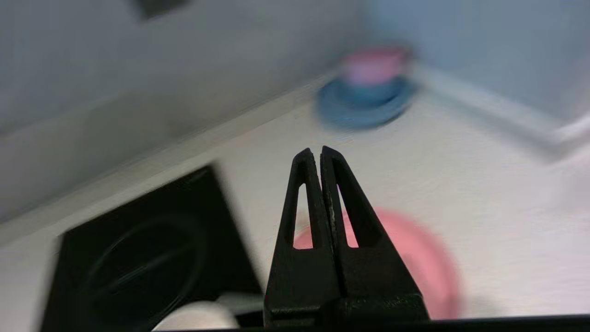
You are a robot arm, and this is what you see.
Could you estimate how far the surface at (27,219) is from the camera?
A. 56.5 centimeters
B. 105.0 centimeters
A
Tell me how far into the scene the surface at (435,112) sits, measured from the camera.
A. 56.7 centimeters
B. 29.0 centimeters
A
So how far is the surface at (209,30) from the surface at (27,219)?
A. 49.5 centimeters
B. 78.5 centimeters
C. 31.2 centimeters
A
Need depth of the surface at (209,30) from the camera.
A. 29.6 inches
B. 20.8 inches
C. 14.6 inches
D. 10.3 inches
B
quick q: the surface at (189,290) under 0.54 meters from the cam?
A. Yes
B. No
A
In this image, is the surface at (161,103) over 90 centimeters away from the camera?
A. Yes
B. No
B
